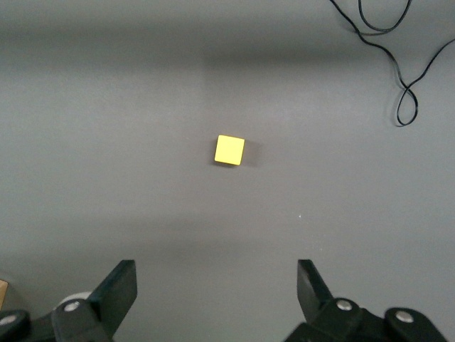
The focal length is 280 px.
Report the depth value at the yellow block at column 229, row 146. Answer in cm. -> That's 52.3 cm.
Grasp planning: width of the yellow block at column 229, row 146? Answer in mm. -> Somewhere near 50 mm.
